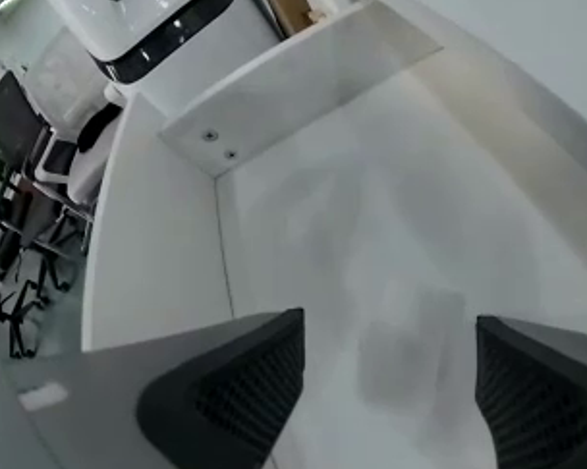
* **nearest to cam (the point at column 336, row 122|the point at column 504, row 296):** The point at column 504, row 296.
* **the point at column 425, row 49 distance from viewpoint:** 22.2 centimetres.
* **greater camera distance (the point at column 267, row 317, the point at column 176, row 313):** The point at column 176, row 313.
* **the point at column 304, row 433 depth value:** 19.0 centimetres.
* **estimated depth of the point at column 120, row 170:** 21.2 centimetres.
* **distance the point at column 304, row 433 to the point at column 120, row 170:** 21.9 centimetres.
